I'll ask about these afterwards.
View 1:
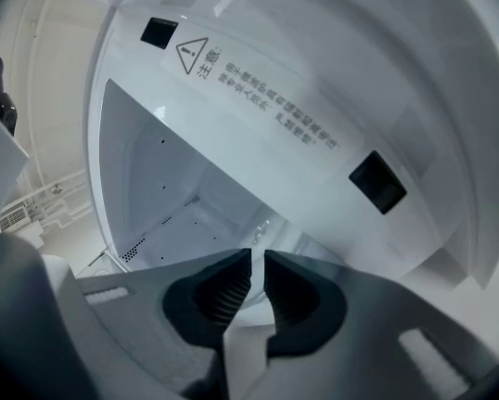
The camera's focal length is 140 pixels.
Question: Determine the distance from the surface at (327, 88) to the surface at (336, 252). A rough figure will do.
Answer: 6 cm.

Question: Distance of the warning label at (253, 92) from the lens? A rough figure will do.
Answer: 3 cm.

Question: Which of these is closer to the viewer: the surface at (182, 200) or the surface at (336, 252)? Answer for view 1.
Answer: The surface at (336, 252).

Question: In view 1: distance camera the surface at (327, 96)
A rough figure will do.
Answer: 3 cm.

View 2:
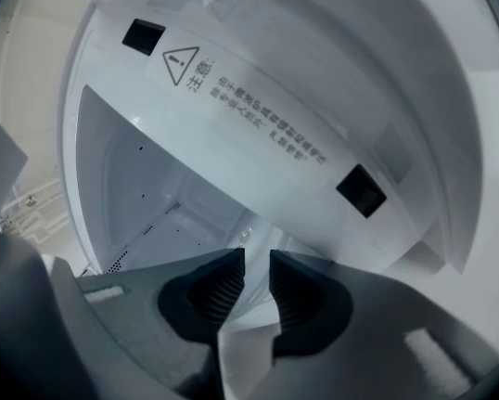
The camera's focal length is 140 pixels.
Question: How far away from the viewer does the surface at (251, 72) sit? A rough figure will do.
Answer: 3 cm.

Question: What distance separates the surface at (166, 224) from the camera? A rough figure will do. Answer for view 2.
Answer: 31 cm.

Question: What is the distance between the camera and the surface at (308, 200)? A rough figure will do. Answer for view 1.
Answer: 4 cm.

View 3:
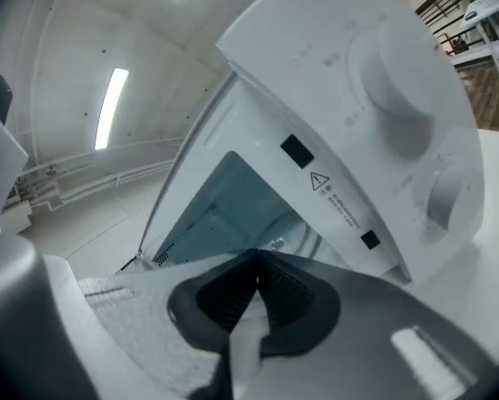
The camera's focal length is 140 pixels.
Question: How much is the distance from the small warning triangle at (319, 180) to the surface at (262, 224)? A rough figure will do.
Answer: 34 cm.

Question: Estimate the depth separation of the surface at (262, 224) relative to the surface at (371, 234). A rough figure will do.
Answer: 32 cm.

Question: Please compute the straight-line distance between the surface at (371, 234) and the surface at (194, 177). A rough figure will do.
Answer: 15 cm.

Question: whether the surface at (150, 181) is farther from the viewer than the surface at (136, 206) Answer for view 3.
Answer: Yes.

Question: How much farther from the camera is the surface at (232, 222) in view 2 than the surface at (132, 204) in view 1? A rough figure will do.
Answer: 22 cm.

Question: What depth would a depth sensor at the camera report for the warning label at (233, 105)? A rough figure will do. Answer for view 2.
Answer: 3 cm.

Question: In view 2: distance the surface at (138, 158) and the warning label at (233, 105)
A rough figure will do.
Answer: 17 cm.

